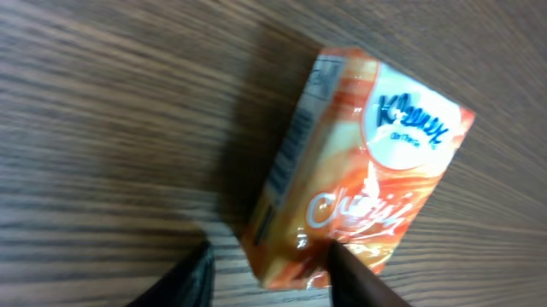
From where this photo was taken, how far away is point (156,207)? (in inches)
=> 3.3 inches
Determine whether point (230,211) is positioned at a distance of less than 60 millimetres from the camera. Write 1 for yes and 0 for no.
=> 0
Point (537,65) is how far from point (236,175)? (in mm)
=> 169 millimetres
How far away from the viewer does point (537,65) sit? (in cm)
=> 14.5 centimetres
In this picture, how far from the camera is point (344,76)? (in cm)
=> 6.8 centimetres
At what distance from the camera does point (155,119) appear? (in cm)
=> 7.5 centimetres
